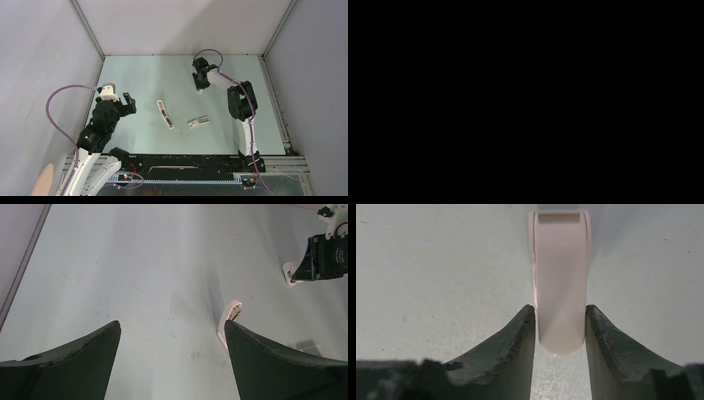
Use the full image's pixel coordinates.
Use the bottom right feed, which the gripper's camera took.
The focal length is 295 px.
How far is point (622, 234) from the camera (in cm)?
15.9
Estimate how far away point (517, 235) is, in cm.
15.7
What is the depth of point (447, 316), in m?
0.176
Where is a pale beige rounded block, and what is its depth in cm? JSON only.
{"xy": [560, 274], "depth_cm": 12.6}
